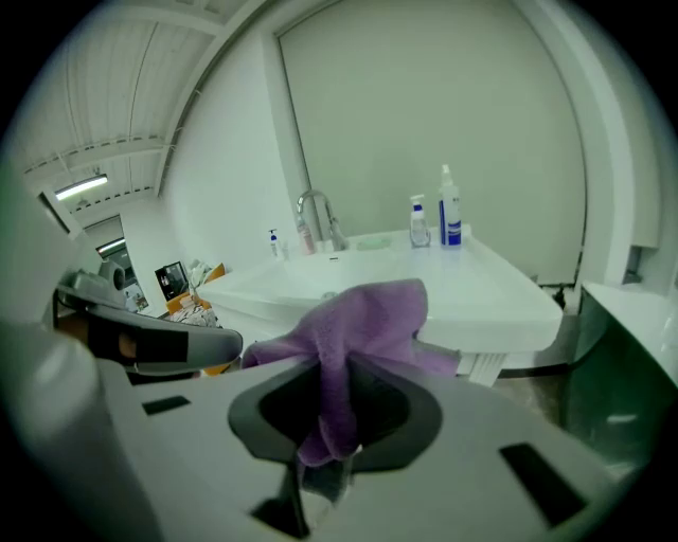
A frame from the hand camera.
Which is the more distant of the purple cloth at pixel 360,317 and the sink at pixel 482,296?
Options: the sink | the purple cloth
the sink
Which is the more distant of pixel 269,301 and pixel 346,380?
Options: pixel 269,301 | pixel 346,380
pixel 269,301
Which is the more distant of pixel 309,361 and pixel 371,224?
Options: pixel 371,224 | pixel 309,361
pixel 371,224
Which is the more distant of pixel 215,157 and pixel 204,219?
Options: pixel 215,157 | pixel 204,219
pixel 204,219
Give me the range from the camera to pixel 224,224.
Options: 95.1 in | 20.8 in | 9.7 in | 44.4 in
44.4 in
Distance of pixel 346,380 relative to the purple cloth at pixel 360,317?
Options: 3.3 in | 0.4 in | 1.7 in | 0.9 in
1.7 in
